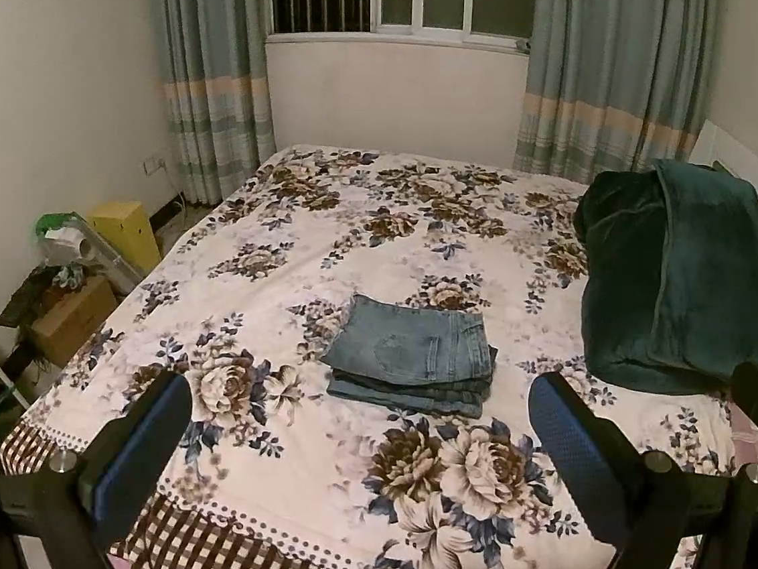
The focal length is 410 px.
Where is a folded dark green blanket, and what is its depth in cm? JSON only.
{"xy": [683, 281], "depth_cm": 76.7}
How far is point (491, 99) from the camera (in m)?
1.801
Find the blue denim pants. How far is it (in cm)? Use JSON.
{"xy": [412, 354], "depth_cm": 82.1}
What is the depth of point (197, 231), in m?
1.430
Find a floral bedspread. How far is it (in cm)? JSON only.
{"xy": [355, 227], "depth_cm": 138.7}
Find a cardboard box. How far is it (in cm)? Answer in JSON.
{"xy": [77, 318], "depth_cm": 144.4}
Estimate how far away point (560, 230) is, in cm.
132.8
